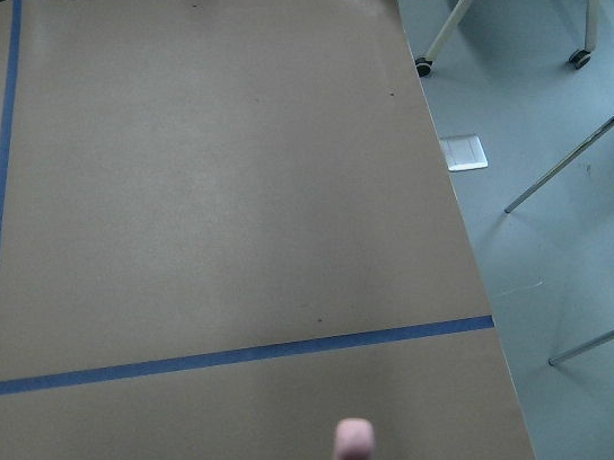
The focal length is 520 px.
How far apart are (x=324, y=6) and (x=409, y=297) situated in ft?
1.097

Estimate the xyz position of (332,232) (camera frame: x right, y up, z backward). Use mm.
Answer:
(22, -2, -454)

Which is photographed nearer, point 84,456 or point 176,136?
point 84,456

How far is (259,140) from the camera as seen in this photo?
1.607 feet

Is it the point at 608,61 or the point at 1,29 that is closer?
the point at 1,29

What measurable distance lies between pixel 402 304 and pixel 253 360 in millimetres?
129

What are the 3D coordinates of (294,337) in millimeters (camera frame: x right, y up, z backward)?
(-10, -86, -412)

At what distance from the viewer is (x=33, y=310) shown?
40.7 centimetres

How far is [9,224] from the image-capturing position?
0.437m

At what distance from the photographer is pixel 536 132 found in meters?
1.648

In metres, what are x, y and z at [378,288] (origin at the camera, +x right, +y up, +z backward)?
(0.060, -0.048, -0.435)

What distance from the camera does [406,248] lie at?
0.452 m

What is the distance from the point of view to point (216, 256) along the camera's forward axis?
43.7 centimetres

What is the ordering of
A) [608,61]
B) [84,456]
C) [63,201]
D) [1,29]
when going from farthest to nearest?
[608,61], [1,29], [63,201], [84,456]

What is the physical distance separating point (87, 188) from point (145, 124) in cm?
8.2

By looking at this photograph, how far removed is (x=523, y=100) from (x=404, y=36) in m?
1.301

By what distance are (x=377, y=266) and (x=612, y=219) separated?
1.364m

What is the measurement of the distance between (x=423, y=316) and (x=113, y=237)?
0.876 feet

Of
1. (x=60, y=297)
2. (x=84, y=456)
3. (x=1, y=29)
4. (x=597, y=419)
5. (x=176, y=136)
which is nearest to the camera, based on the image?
(x=84, y=456)

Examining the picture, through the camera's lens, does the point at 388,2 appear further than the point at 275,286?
Yes

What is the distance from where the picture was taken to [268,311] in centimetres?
42.0

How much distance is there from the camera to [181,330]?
40.8 centimetres

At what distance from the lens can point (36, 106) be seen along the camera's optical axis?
19.28 inches
